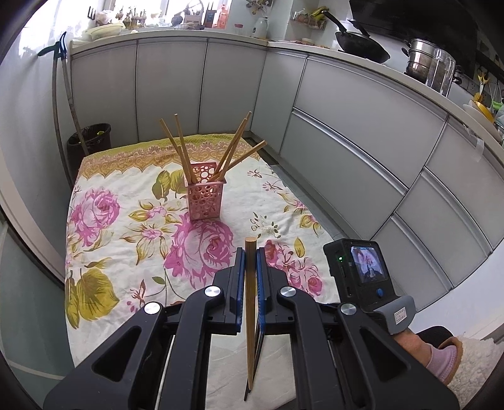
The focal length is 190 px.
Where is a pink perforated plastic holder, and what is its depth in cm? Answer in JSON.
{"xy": [203, 195], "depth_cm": 37.0}
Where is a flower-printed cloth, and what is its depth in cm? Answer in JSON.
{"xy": [135, 248], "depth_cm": 32.5}
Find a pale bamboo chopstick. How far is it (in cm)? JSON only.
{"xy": [251, 245], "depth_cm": 12.2}
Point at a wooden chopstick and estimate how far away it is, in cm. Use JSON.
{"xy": [237, 137], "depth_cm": 30.5}
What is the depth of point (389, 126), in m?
0.55
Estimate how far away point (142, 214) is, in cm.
38.6
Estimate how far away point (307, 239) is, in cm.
42.4
